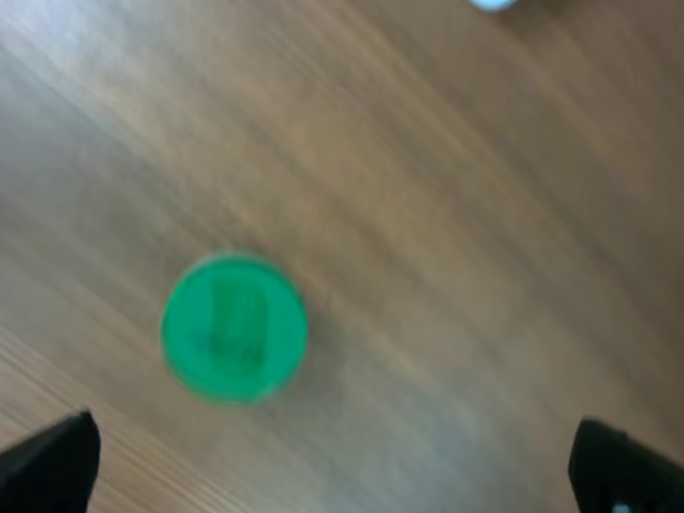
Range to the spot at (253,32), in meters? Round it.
roughly 0.29 m
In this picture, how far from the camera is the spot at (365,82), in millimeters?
roughly 309 mm
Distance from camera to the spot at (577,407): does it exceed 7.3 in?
yes
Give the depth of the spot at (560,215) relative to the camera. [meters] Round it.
roughly 0.35 m
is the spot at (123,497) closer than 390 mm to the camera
yes
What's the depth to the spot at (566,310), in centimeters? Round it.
roughly 35 cm
